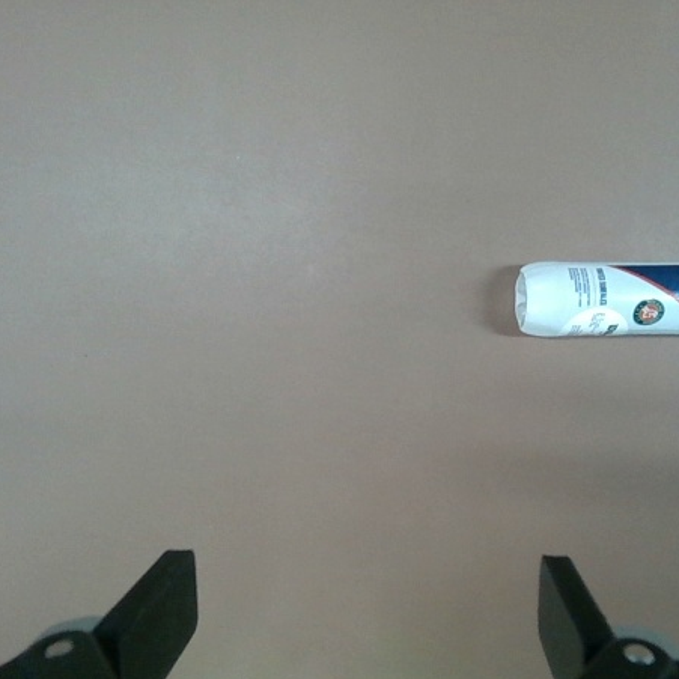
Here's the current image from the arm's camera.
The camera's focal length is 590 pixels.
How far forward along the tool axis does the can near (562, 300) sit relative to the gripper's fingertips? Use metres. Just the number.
0.404
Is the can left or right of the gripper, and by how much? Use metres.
0.160 to the right
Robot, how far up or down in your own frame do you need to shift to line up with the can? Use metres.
0.092 up
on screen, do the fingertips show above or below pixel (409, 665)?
above
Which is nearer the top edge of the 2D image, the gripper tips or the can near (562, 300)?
the can near (562, 300)
